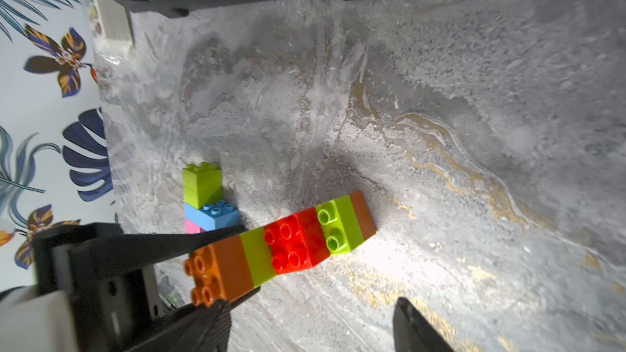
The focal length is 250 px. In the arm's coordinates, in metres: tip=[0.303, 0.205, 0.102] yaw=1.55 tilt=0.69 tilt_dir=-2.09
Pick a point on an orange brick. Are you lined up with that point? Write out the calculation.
Orange brick: pixel (216, 265)
Spot straight below the gripper: (396, 233)
Error right in the image ≈ -0.069 m
Error up in the image ≈ -0.005 m
Image right, in the arm's axes = (cos(yaw), sin(yaw)) = (cos(1.55), sin(1.55)) = (0.021, 1.000)
Image up, in the arm's axes = (-sin(yaw), cos(yaw)) = (-1.000, 0.021)
Move = error right × image right + error up × image up = -0.069 × (0.021, 1.000) + (-0.005) × (-1.000, 0.021) = (0.004, -0.069) m
Target = tip + move = (0.303, 0.205) + (0.004, -0.069) = (0.307, 0.136) m
Length of the move = √(0.004² + (-0.069)²) = 0.069 m
Lined up (within 0.02 m)? 0.069 ≥ 0.02, so no
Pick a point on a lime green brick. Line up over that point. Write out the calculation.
Lime green brick: pixel (336, 218)
Spot straight below the gripper: (396, 233)
Error right in the image ≈ -0.024 m
Error up in the image ≈ 0.015 m
Image right, in the arm's axes = (cos(yaw), sin(yaw)) = (cos(1.55), sin(1.55)) = (0.021, 1.000)
Image up, in the arm's axes = (-sin(yaw), cos(yaw)) = (-1.000, 0.021)
Move = error right × image right + error up × image up = -0.024 × (0.021, 1.000) + 0.015 × (-1.000, 0.021) = (-0.016, -0.024) m
Target = tip + move = (0.303, 0.205) + (-0.016, -0.024) = (0.287, 0.181) m
Length of the move = √((-0.016)² + (-0.024)²) = 0.029 m
Lined up before moving (within 0.02 m)? 0.029 ≥ 0.02, so no
